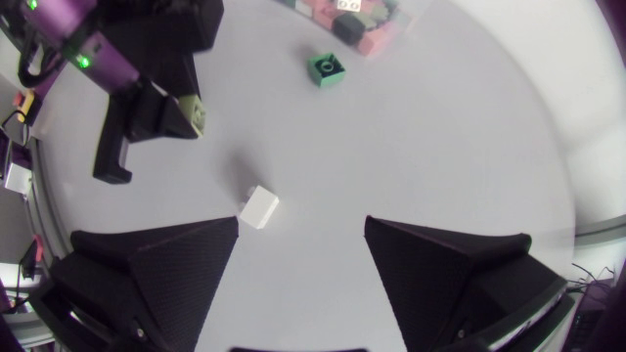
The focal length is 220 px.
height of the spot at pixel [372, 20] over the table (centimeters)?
3.5 cm
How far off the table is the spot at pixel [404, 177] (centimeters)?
0.0 cm
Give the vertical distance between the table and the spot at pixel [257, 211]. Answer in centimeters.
3.1 cm
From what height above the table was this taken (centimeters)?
21.2 cm
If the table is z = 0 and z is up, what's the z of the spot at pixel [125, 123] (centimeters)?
10.6 cm
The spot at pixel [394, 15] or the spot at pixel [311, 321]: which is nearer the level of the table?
The spot at pixel [311, 321]
